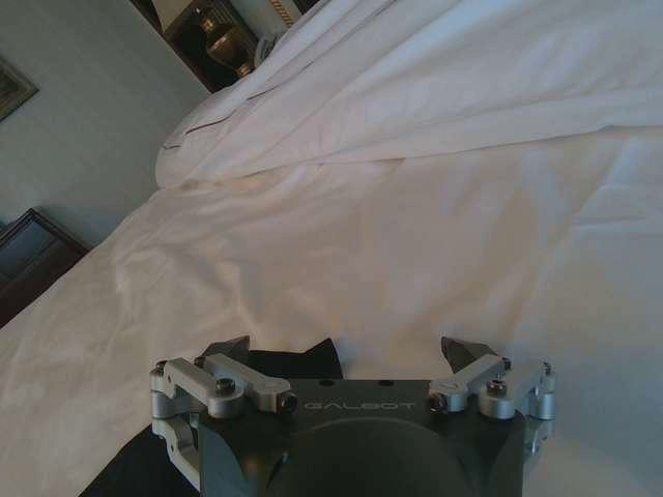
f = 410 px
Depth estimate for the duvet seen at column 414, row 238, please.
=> 12 in
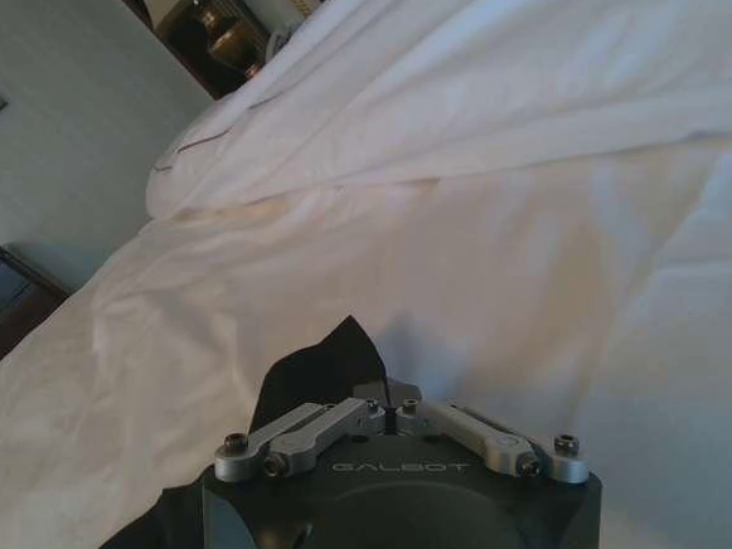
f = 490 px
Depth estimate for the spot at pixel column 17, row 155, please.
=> 110 in
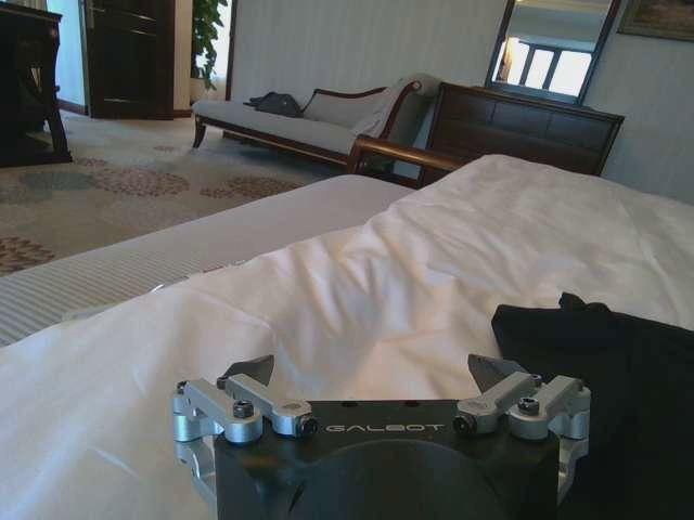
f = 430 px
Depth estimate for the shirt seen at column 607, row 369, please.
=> 13 in
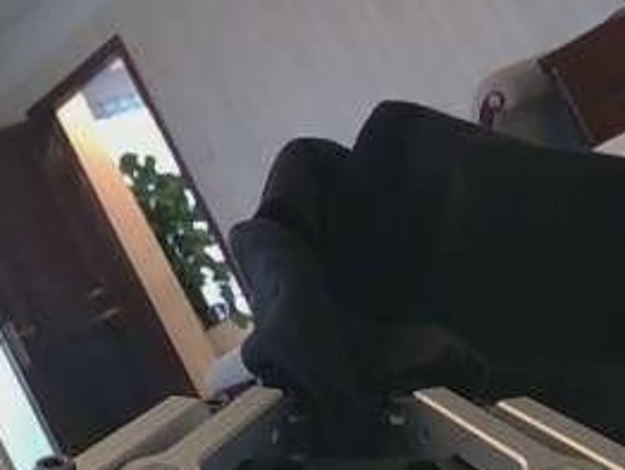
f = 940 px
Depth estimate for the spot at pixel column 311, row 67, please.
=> 161 in
